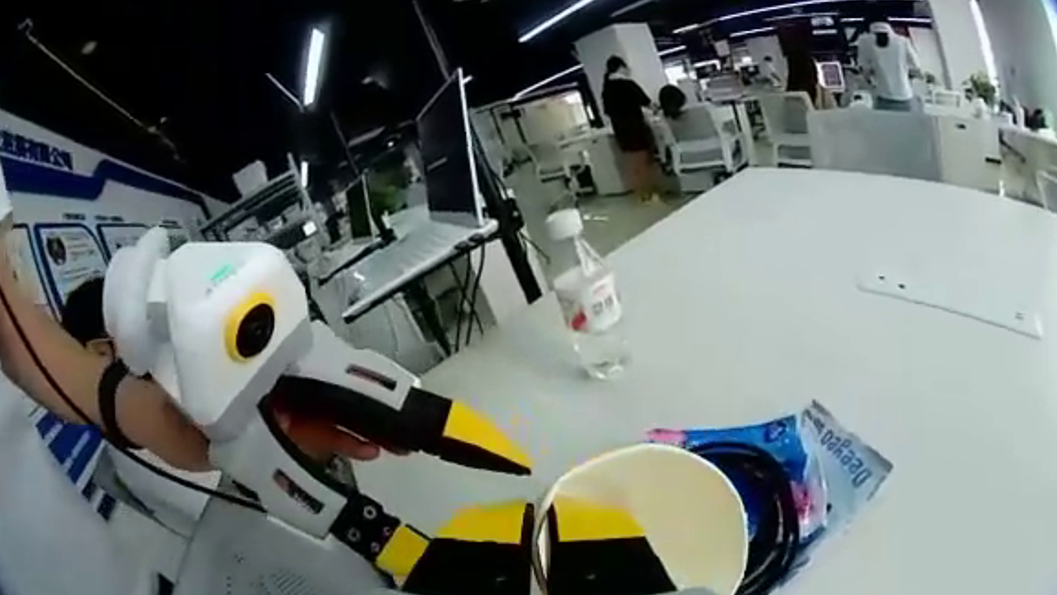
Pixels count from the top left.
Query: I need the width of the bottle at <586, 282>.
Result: Approx. 2 inches
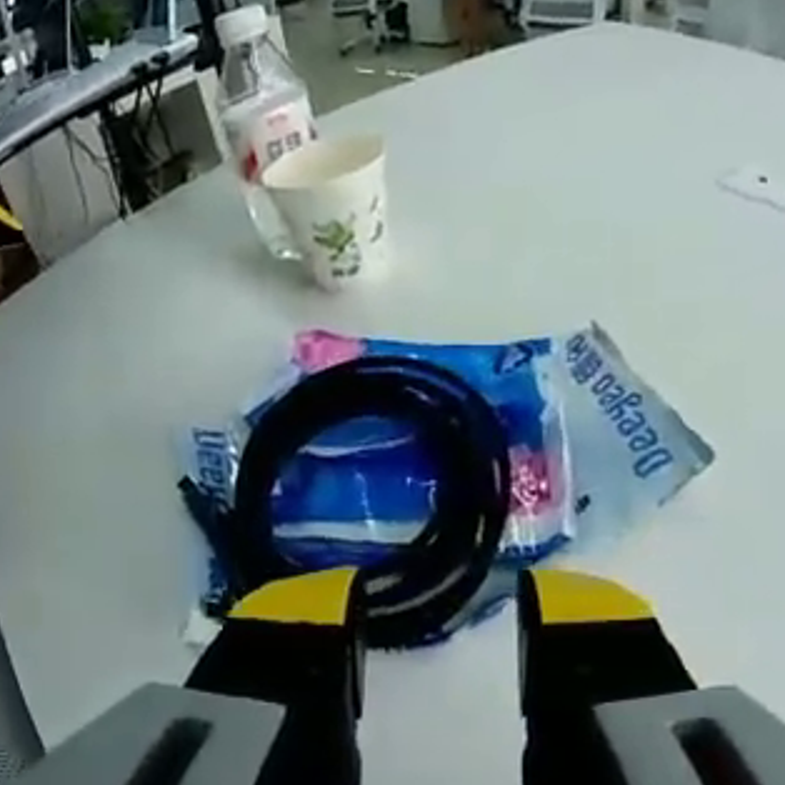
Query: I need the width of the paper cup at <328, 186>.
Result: Approx. 2 inches
